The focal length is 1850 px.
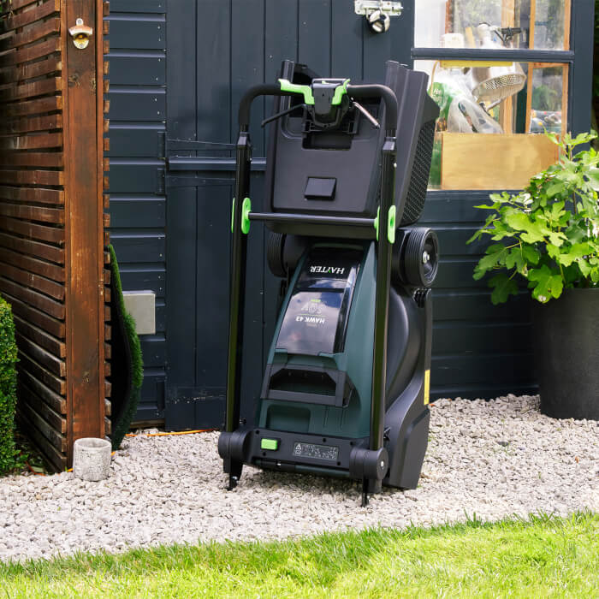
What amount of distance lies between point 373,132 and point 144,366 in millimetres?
2291

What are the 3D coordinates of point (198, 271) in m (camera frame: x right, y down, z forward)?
(-0.47, -0.13, 8.50)

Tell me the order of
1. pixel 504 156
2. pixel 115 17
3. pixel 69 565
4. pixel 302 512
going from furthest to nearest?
pixel 504 156, pixel 115 17, pixel 302 512, pixel 69 565

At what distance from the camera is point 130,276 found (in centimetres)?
835

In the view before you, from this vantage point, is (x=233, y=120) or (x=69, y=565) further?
(x=233, y=120)

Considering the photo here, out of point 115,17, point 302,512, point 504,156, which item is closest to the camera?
point 302,512

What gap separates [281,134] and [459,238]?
2.77 meters

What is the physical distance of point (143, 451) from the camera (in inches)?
309

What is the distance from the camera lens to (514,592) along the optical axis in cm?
505

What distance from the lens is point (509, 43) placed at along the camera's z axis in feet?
31.0

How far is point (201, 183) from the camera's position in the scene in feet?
27.5

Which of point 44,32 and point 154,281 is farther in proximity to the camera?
point 154,281

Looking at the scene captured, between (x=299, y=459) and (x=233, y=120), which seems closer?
(x=299, y=459)

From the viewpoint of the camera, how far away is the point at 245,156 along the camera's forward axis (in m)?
6.61

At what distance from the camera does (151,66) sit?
8183 mm

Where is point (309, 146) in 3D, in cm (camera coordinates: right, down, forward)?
(4, -56, 674)

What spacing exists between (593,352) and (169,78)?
2.41 metres

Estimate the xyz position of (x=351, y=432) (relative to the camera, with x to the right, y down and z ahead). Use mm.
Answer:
(185, 476, 6624)

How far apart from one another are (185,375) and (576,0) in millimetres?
2929

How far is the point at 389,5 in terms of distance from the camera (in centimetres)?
876

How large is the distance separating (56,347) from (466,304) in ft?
9.90

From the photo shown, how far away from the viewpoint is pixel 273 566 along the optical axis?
5354 mm

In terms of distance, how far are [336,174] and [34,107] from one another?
139 cm
